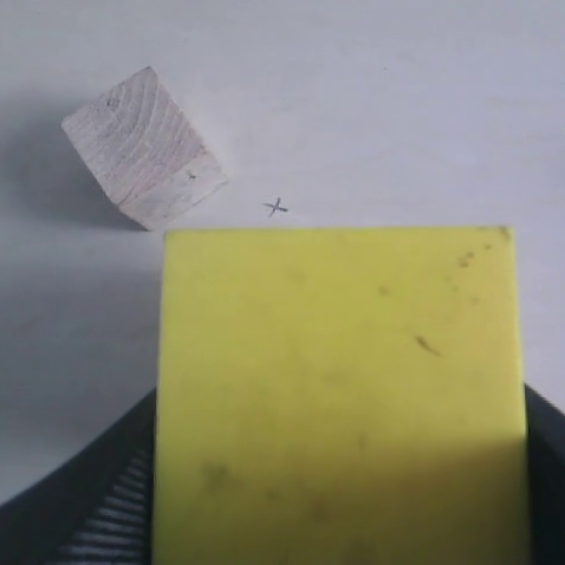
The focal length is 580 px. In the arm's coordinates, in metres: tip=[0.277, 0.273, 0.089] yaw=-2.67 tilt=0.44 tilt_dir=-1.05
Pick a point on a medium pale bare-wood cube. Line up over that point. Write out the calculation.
Medium pale bare-wood cube: pixel (150, 162)
Spot straight below the gripper: (339, 422)
Gap right in the picture ≈ -0.067 m
Gap up in the picture ≈ 0.073 m
Picture right, in the arm's axes = (cos(yaw), sin(yaw)) = (cos(-2.67), sin(-2.67)) = (-0.891, -0.454)
Picture up, in the arm's axes = (-sin(yaw), cos(yaw)) = (0.454, -0.891)
Move = gap right * picture right + gap up * picture up = -0.067 * (-0.891, -0.454) + 0.073 * (0.454, -0.891) = (0.093, -0.035) m
Target = tip + move = (0.277, 0.273) + (0.093, -0.035) = (0.370, 0.238) m
Length of the move = sqrt(0.093^2 + (-0.035)^2) = 0.099 m
Lined up before the move (within 0.02 m)? 0.099 >= 0.02, so no
